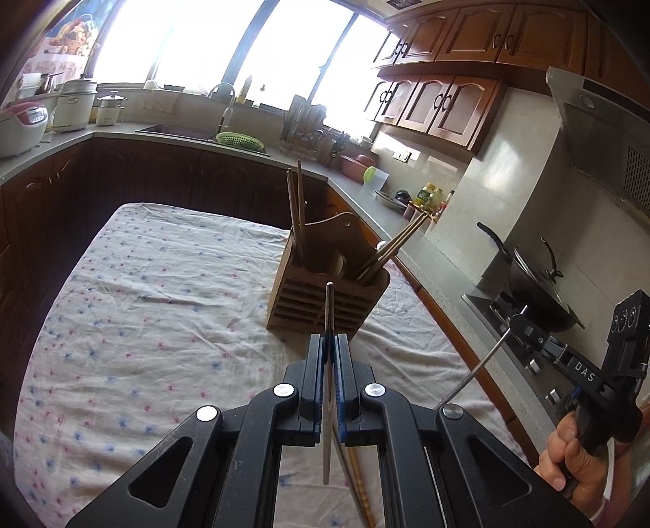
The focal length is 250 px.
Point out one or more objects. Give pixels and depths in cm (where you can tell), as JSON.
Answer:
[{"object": "thin metal chopstick", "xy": [328, 325]}, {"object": "cloth-covered tabletop", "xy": [142, 325], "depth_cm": 28.6}, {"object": "wooden utensil holder", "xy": [325, 297]}]

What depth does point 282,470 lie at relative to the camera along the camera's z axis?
0.220m

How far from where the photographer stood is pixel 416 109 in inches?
47.60

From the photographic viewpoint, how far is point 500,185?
2.712ft

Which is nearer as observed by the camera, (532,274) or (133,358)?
(133,358)

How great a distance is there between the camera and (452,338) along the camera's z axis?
1.926ft

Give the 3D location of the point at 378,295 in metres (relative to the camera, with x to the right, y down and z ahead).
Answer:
(0.078, 0.029, 0.388)

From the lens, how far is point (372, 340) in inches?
18.74

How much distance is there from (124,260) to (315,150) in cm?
153.1

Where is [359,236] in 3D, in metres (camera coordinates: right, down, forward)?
(0.051, -0.066, 0.401)

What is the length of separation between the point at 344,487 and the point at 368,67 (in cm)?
220.7

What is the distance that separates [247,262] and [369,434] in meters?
0.492

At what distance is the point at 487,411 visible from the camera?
35.4 centimetres

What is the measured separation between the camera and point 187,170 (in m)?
1.072

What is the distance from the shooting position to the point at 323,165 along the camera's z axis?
169.0 centimetres

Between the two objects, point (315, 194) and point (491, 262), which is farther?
point (315, 194)

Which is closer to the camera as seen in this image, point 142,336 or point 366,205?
point 142,336

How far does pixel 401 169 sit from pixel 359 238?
1.438 metres
